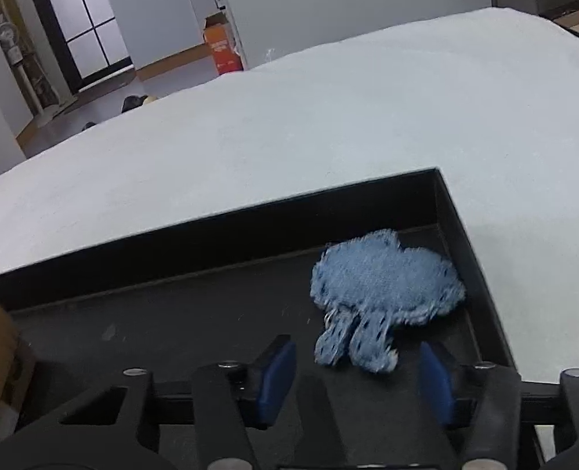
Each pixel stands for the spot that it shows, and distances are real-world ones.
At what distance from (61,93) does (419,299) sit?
340.9cm

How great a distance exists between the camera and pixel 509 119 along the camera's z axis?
0.276 m

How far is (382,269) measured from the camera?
0.179 m

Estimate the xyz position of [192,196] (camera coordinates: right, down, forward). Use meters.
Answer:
(-0.076, -0.030, 0.334)

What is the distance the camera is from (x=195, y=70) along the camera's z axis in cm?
228.0

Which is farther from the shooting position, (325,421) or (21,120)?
(21,120)

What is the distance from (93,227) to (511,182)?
0.326m

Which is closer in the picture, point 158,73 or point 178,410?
point 178,410

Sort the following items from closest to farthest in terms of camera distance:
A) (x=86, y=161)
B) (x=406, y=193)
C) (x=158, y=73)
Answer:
(x=406, y=193)
(x=86, y=161)
(x=158, y=73)

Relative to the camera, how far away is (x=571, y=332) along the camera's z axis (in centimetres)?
14.7

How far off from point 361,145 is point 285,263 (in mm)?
132

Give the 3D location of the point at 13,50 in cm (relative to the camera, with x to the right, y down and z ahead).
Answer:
(-199.5, -127.5, 240.6)

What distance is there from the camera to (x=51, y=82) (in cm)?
277.3

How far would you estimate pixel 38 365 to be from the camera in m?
0.224

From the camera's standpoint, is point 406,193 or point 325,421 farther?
point 406,193

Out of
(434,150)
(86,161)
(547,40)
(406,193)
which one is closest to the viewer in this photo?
(406,193)

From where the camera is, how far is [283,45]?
140.9 centimetres

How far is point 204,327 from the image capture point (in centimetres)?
20.9

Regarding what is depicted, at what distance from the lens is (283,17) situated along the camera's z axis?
1.355 metres

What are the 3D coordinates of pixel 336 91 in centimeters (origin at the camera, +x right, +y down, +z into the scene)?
(4.2, -13.7, 39.9)

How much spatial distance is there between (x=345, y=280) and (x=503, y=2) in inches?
61.00

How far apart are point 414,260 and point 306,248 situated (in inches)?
2.55

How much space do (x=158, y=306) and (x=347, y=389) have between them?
0.118 m
